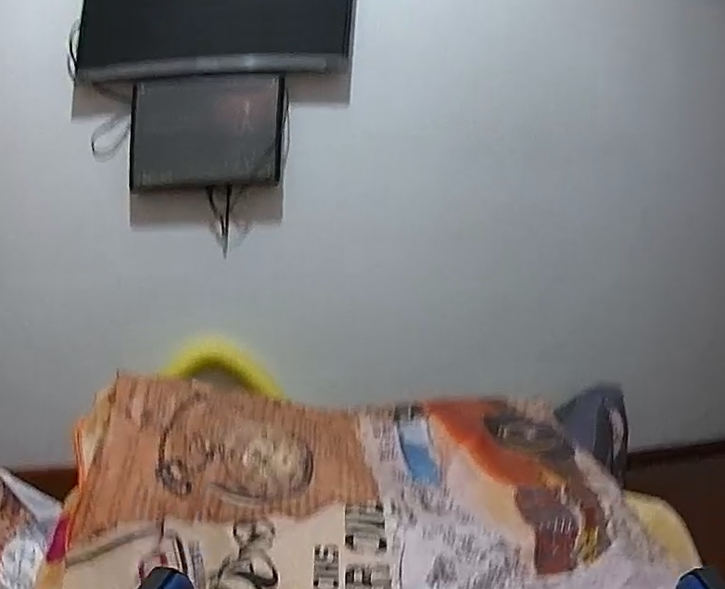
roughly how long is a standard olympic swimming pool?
an olympic pool is 50 metres long.
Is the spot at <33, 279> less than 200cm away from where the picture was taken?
yes
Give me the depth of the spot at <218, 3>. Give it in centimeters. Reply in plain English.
Looks like 133cm.
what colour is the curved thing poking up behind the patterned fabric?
it's bright yellow.
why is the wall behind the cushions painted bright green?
it isn't green, the wall is a plain pale grey or white.
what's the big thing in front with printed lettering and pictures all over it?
a printed pillow or cushion
